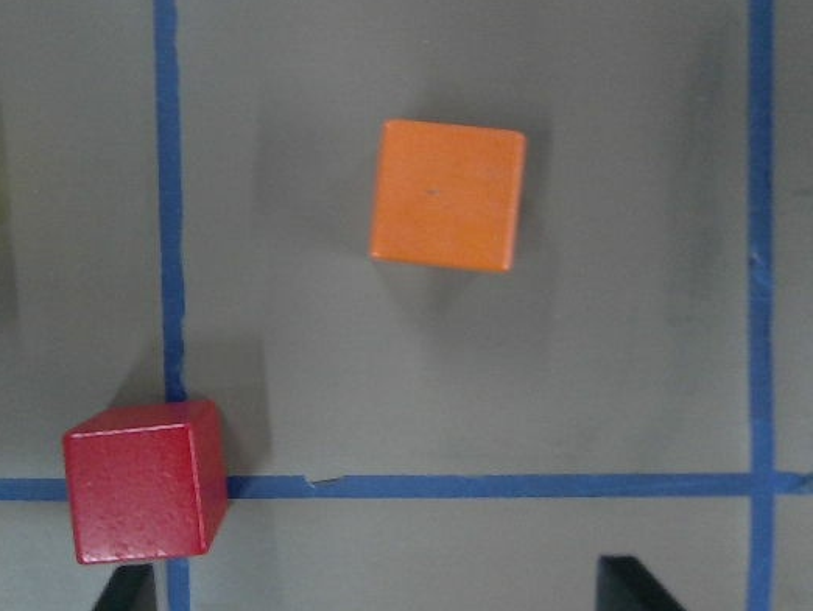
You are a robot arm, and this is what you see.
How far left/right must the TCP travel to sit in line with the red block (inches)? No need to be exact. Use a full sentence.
The off-center distance of the red block from the gripper centerline is 3 inches to the left.
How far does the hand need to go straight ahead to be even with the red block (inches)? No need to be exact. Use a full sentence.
The along-axis distance from the fingertips to the red block works out to 4 inches.
